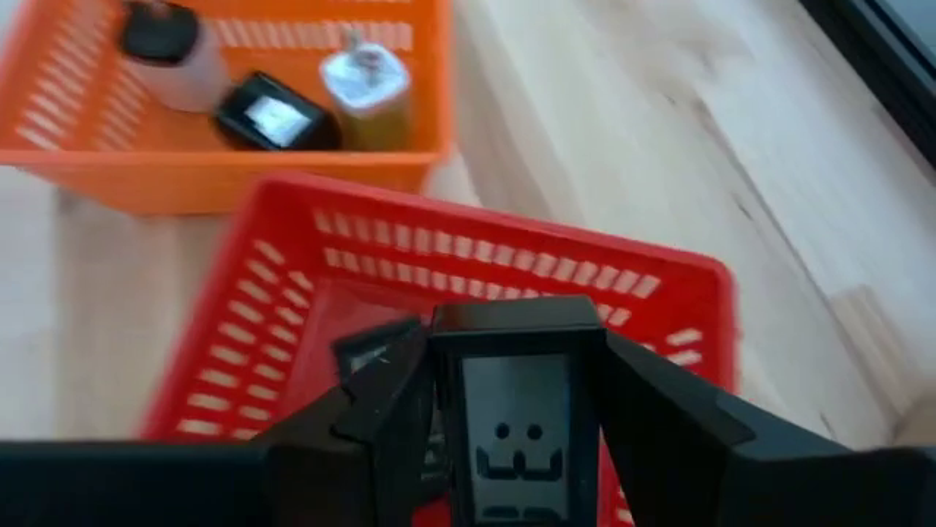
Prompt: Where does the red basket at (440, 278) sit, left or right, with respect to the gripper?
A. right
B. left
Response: B

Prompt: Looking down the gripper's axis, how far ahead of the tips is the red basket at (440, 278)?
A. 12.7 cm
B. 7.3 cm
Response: B

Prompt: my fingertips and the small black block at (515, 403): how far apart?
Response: 1.7 cm

